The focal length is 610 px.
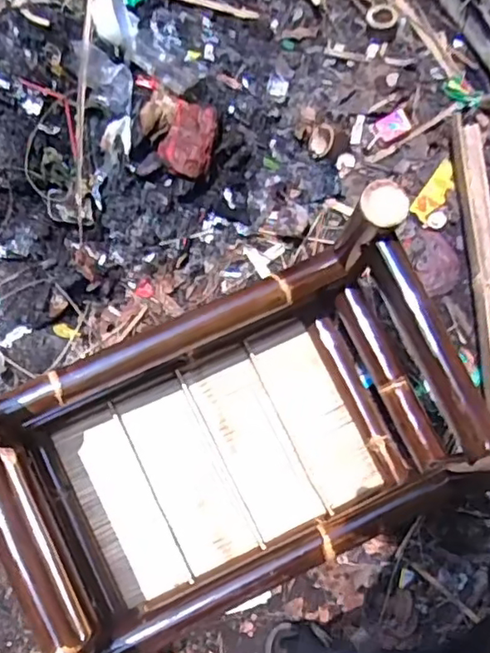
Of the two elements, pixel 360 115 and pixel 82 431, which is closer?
pixel 82 431

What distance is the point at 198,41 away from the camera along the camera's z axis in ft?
5.71

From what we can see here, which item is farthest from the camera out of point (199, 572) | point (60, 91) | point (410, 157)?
point (410, 157)

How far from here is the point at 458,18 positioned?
1.75 m

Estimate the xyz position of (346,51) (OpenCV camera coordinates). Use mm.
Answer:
(255, -678, 1762)

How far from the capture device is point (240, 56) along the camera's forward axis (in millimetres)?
1751

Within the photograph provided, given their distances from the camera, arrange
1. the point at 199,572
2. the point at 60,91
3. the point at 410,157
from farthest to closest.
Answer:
the point at 410,157
the point at 60,91
the point at 199,572

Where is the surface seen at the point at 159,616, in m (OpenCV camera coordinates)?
(-0.153, 0.524, 1.009)

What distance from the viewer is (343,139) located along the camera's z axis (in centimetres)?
157.3

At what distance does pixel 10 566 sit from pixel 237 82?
1.31 m

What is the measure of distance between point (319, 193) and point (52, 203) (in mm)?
623

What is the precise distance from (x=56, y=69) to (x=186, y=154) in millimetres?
335

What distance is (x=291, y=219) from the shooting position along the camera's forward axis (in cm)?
149.1

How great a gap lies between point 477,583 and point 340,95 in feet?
4.08

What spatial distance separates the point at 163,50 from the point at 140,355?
0.86 m

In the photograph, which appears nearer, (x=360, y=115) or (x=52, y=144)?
(x=52, y=144)

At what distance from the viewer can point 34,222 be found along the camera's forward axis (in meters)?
1.43

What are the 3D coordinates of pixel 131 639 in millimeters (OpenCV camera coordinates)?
(-197, 545, 967)

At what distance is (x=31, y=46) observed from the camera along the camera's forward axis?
1433 millimetres

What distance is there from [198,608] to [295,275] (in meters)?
0.65

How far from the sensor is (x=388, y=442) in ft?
4.39

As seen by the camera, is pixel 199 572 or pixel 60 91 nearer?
pixel 199 572

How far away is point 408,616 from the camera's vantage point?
1.29 meters
